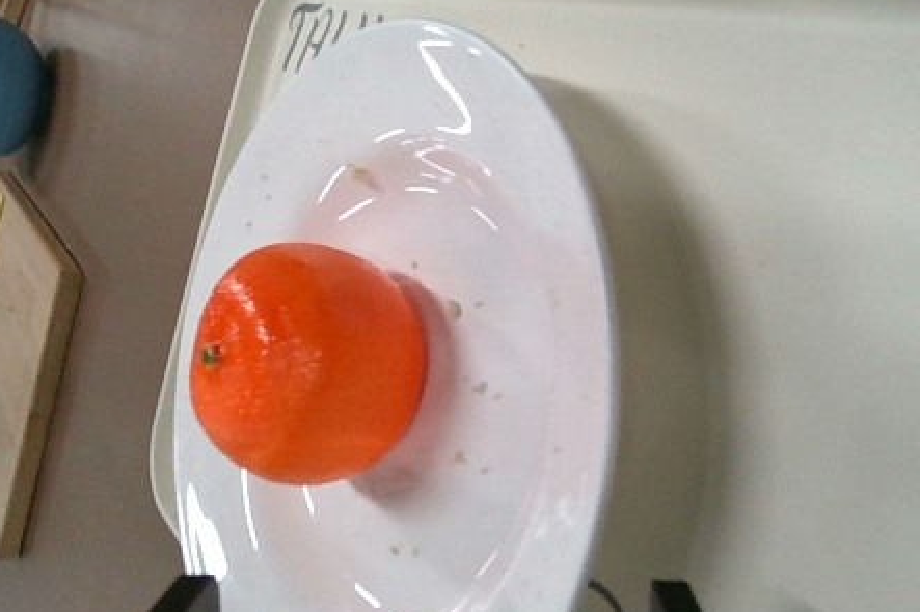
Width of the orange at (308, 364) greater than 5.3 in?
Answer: no
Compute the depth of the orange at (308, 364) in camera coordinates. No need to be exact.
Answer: 21 cm
